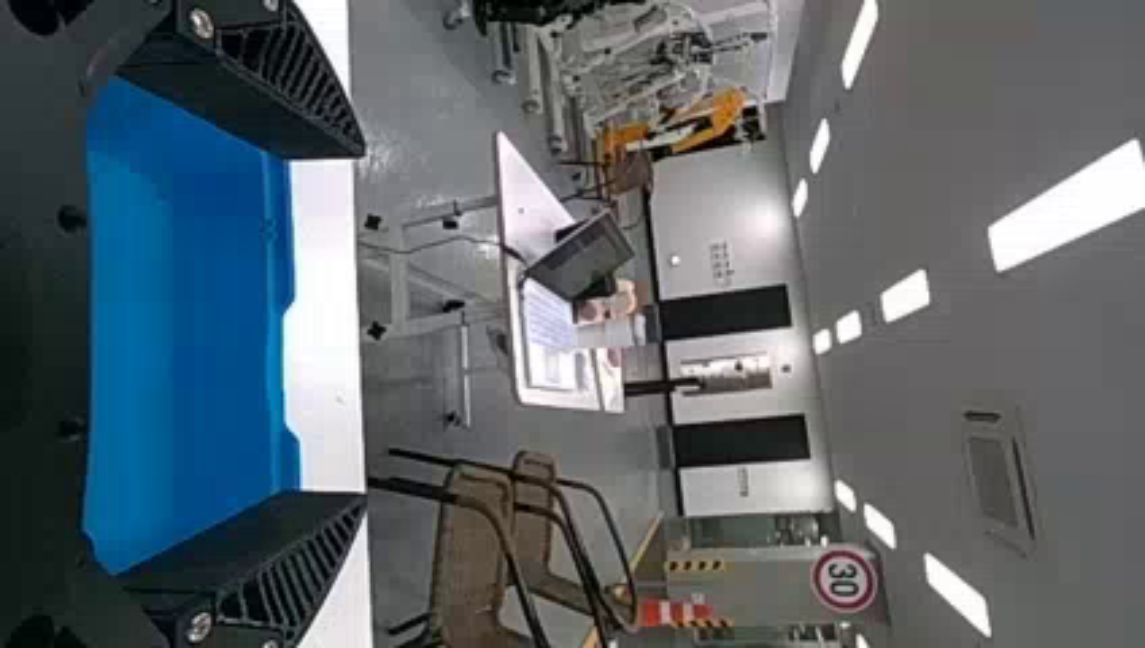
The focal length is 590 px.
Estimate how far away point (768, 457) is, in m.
8.826
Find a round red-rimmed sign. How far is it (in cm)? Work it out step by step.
Position in the image: (843, 579)
Edges: (814, 580), (876, 580)
Span in pixels = 876 - 814 = 62 px
Actual span: about 44.6 cm
Depth = focal length * actual span / span in pixels = 590 * 44.6 / 62 = 424.4 cm
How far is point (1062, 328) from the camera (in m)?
2.912
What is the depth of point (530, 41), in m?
4.197
